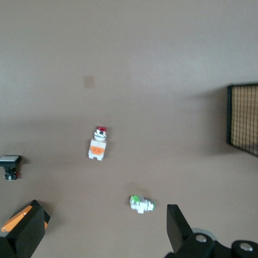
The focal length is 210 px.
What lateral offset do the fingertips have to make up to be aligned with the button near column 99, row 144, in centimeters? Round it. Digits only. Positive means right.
-4
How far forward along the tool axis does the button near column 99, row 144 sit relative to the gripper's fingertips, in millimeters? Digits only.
352
